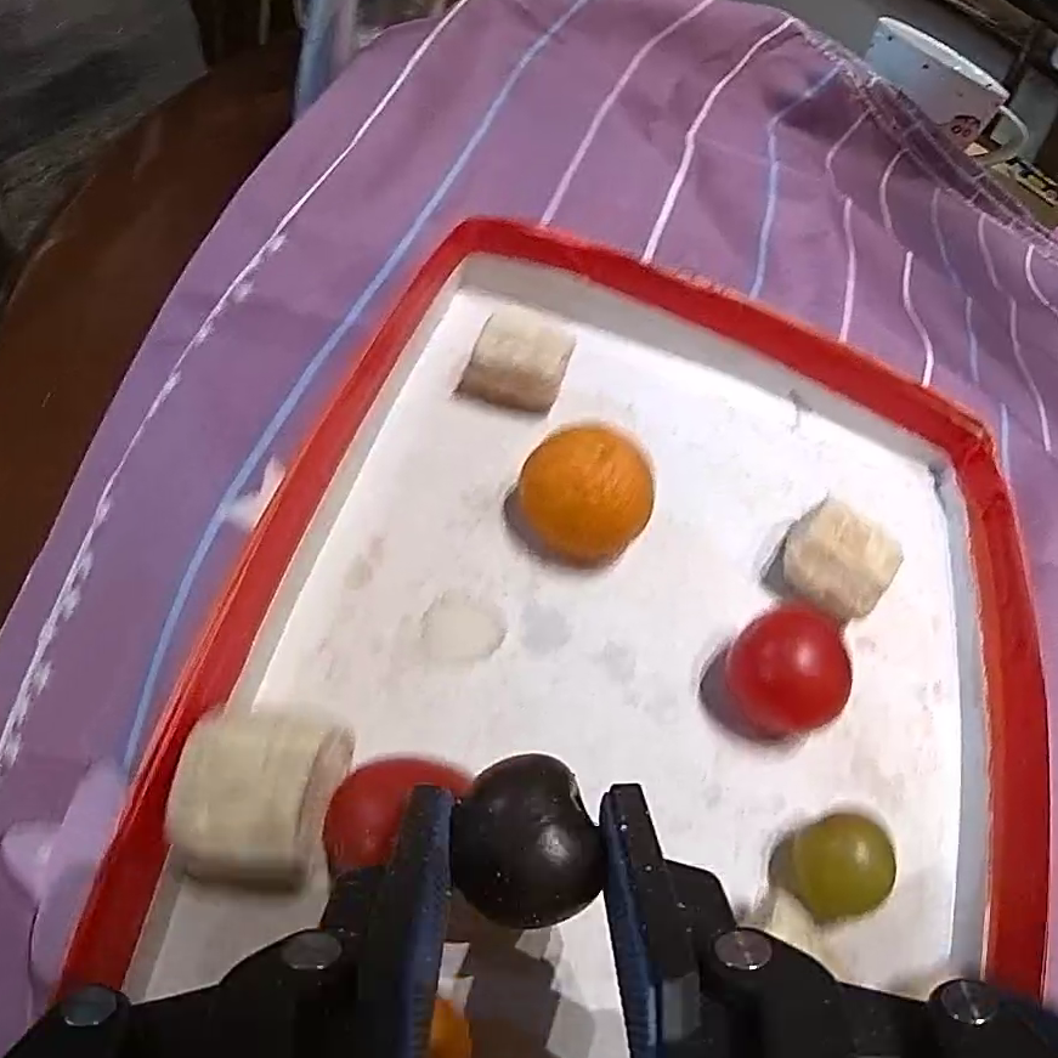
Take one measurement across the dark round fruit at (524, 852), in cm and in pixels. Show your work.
Real size ~ 2.7 cm
Opposite edges: (487, 769), (556, 924)
Size in the image = sqrt((556 - 487)**2 + (924 - 769)**2) = 170 px
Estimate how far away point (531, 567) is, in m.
0.19
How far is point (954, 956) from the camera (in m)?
0.16
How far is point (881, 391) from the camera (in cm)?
23.3
